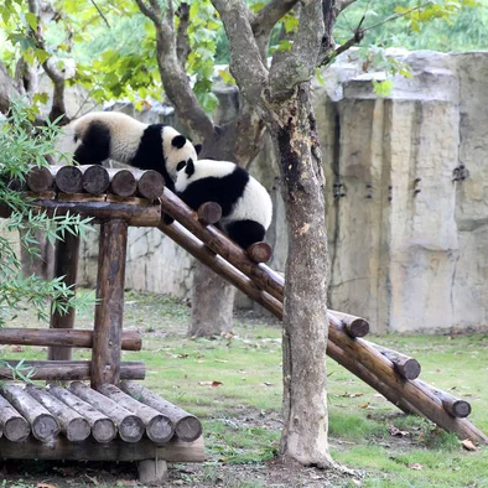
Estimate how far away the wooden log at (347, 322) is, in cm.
1253.9
